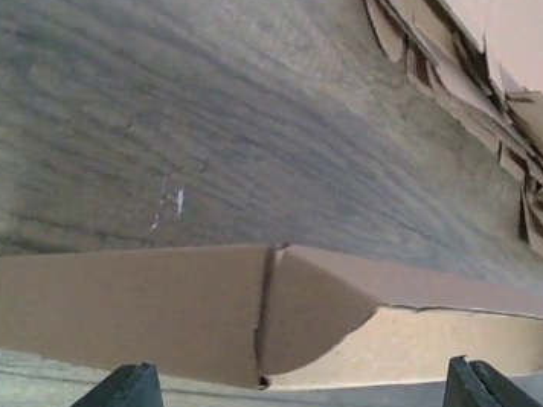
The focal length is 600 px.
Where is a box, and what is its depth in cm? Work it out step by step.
Position in the image: (292, 317)
Opposite edges: (292, 246), (292, 389)
Apparent size = 389 - 246 = 143 px
Physical size ≈ 2.9 cm
Depth = focal length × physical size / apparent size = 600 × 2.9 / 143 = 12.2 cm
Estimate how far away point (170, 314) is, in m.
0.143
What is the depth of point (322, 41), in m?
0.358
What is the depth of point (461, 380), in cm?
8.4
